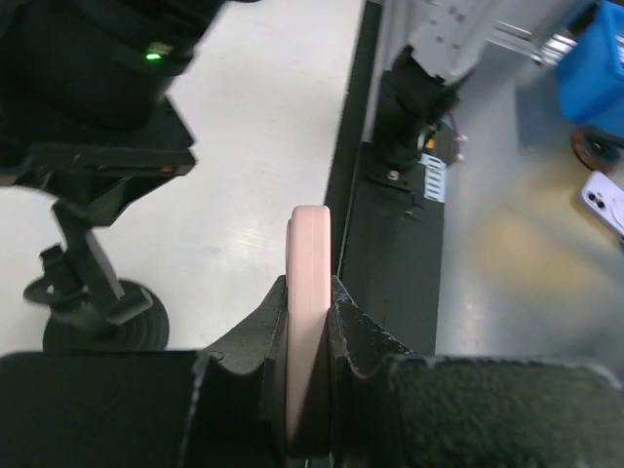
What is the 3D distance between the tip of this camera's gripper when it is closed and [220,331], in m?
0.29

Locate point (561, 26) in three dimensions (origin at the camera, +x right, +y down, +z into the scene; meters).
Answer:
(0.435, -0.375, 0.665)

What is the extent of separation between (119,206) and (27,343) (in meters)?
0.24

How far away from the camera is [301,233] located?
0.12 metres

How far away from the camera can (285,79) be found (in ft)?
1.79

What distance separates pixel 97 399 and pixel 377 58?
653 mm

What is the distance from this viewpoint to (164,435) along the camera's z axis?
32mm

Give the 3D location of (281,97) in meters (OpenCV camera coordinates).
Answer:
(-0.046, -0.199, 0.533)

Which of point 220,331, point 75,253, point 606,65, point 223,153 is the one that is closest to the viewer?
point 75,253

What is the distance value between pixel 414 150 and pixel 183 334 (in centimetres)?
38.5

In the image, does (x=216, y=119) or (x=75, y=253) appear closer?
(x=75, y=253)

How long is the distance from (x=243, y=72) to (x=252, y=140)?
0.11m

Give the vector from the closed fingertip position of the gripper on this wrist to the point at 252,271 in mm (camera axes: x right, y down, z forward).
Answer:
(-70, 19, 292)

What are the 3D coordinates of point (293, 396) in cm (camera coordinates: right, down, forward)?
(-0.5, 4.2, 10.3)

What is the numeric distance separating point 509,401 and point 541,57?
861mm

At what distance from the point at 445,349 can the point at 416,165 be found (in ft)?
0.83

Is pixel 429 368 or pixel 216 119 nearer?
pixel 429 368

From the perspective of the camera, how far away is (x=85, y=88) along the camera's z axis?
130mm

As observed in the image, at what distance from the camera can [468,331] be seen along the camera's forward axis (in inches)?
18.92

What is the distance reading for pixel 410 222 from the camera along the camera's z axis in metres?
0.51

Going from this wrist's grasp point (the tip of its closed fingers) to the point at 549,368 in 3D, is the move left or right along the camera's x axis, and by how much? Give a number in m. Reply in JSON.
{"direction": "right", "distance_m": 0.023}

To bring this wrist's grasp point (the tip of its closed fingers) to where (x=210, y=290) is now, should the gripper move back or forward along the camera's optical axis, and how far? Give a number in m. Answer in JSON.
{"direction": "forward", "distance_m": 0.273}

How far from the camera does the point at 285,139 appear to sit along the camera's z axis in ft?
1.68

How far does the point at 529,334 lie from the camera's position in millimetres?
501

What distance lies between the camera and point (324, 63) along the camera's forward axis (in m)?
0.57

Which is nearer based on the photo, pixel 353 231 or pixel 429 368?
pixel 429 368

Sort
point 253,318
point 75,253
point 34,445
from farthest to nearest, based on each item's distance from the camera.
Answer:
point 75,253 → point 253,318 → point 34,445
